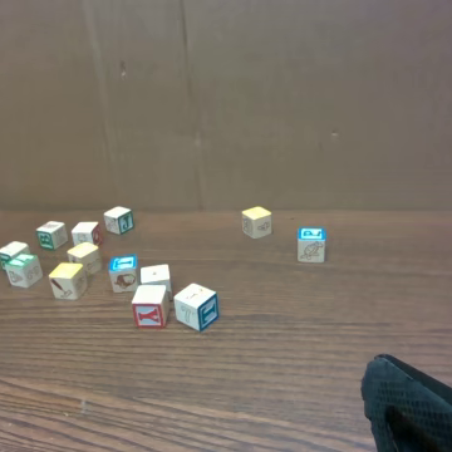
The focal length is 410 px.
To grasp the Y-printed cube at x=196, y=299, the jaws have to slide right.
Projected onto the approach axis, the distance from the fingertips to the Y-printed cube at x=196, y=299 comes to 0.249 metres.
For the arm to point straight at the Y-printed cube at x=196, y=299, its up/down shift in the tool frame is 0.153 metres down.
